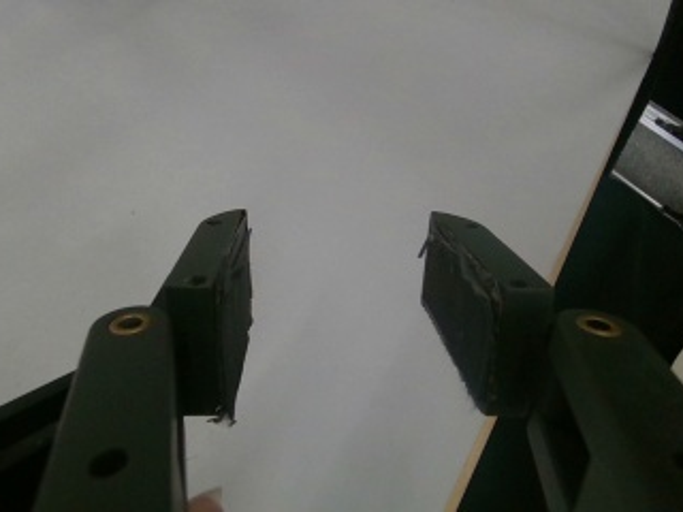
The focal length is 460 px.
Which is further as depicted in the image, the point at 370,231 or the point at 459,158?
the point at 459,158

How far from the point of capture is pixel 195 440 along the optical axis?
158 millimetres

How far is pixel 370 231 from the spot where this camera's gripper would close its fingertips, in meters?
0.114

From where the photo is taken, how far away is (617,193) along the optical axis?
0.389 metres

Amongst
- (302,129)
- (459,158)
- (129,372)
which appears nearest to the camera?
(129,372)

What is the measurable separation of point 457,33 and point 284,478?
287mm

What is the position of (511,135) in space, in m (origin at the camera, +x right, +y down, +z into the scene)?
(0.100, -0.071, 0.281)

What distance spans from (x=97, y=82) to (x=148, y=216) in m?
0.076

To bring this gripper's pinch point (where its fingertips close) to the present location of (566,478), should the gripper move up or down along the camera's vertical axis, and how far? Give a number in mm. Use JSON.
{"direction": "down", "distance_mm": 37}

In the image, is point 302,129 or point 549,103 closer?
point 302,129

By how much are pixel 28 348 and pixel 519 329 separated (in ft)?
0.517

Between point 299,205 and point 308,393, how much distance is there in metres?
0.084

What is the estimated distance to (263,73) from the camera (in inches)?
9.53

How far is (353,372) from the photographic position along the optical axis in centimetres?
18.8

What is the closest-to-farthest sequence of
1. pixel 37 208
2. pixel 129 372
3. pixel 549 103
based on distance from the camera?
pixel 129 372
pixel 37 208
pixel 549 103

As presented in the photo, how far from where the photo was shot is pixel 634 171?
1.306 m

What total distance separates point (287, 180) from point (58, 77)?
11.4 centimetres

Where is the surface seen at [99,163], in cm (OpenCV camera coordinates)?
(-10.4, -4.0, 19.1)

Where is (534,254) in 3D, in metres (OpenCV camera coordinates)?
(0.099, -0.001, 0.246)

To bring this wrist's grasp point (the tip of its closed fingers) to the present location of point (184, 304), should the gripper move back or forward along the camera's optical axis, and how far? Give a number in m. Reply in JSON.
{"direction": "back", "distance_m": 0.029}

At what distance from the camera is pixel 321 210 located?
0.217m

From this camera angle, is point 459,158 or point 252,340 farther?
point 459,158

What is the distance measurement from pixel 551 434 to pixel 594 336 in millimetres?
17

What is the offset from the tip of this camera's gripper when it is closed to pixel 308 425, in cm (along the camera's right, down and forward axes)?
(-1.0, 6.8, 6.5)

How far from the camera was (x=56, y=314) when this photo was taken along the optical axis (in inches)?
6.32

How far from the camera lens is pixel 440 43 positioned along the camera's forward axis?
30.0cm

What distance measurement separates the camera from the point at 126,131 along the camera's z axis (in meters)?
0.202
